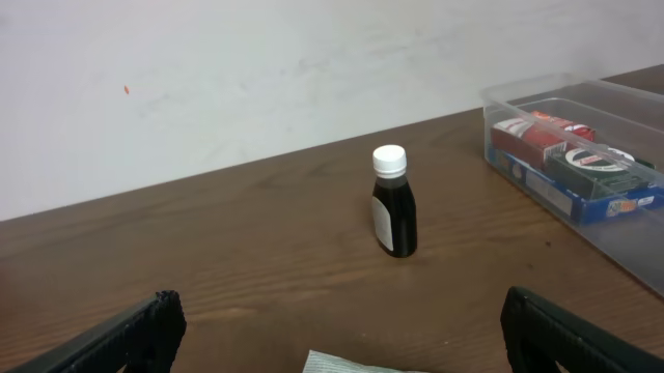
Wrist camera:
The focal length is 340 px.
> How far ahead, along the approach direction, is the container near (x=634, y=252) from the gripper fingers?
Approximately 15.2 centimetres.
> How distant is the bottle from the gripper fingertips?
Approximately 22.6 centimetres.
> Lateral shift needed to align the end effector with the container?
Right: 24.6 centimetres.
